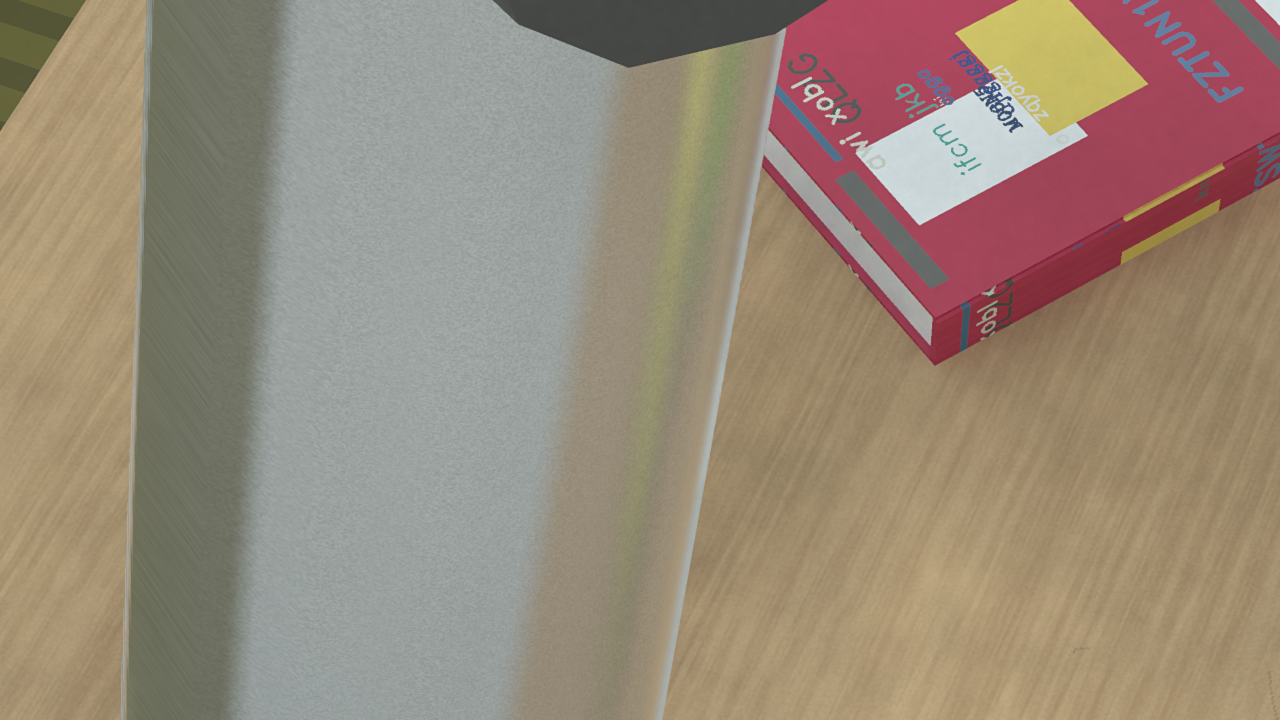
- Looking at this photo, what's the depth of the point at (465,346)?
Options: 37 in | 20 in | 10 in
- 20 in
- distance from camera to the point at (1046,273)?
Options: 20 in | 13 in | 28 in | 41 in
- 41 in
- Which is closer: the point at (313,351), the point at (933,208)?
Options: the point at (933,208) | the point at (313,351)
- the point at (313,351)
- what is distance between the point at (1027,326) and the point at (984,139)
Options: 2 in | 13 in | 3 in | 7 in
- 2 in
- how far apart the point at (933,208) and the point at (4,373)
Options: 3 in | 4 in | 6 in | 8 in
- 8 in
